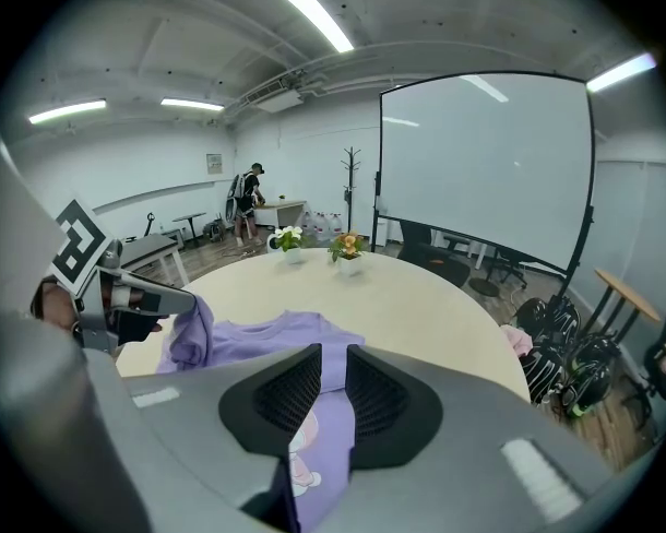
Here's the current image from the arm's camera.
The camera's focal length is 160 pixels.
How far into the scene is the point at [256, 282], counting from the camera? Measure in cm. 52.9 centimetres.
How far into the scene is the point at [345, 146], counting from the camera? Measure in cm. 264.8 centimetres.
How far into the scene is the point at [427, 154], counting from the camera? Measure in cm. 74.5 centimetres.
